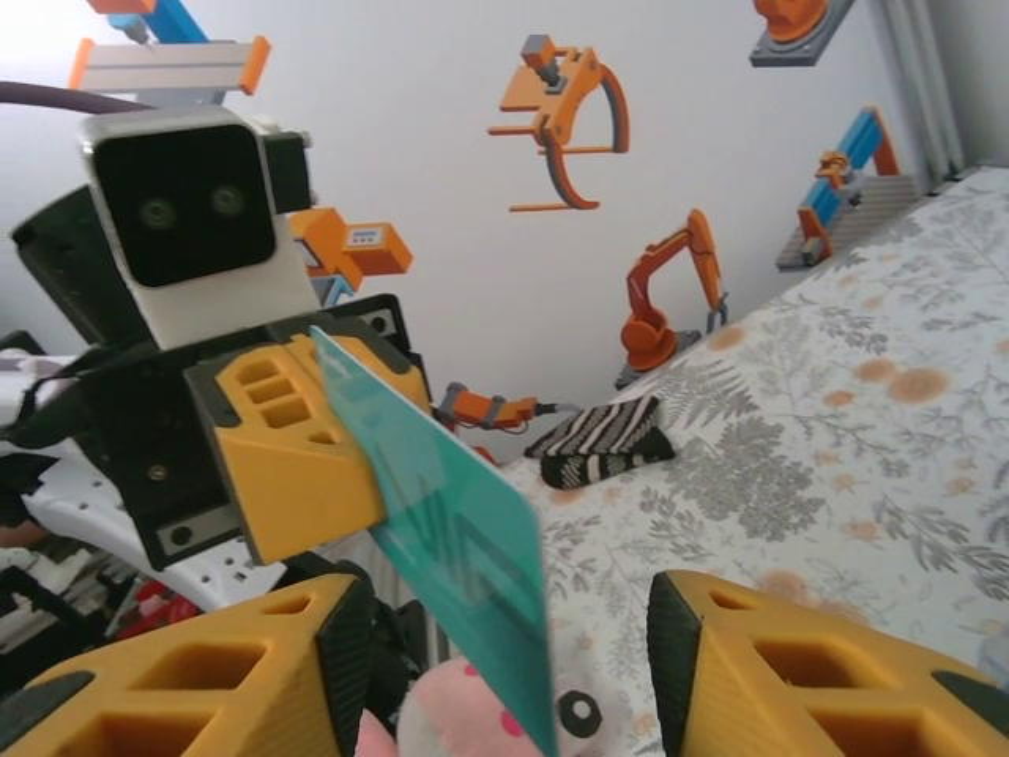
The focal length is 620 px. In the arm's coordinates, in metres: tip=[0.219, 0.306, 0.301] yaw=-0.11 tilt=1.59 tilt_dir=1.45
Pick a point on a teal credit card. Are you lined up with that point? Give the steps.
Teal credit card: at (461, 532)
Where the gripper would land if lowered straight down: (510, 603)
Gap right in the picture: about -0.004 m
Gap up in the picture: about 0.011 m
Picture right, in the arm's axes = (cos(yaw), sin(yaw)) = (cos(-0.11), sin(-0.11)) = (0.994, -0.110)
Picture up, in the arm's axes = (-sin(yaw), cos(yaw)) = (0.110, 0.994)
Move = gap right * picture right + gap up * picture up = -0.004 * (0.994, -0.110) + 0.011 * (0.110, 0.994) = (-0.003, 0.011) m
Target = tip + move = (0.219, 0.306) + (-0.003, 0.011) = (0.216, 0.317) m
Length of the move = sqrt((-0.003)^2 + 0.011^2) = 0.011 m
Lined up (within 0.02 m)? 0.011 < 0.02, so yes
